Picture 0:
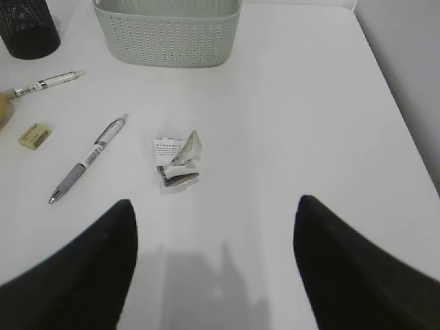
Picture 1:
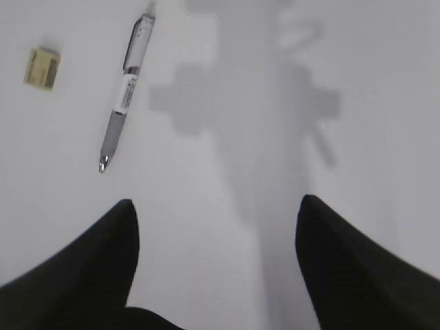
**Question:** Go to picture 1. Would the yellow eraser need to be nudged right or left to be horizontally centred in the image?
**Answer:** right

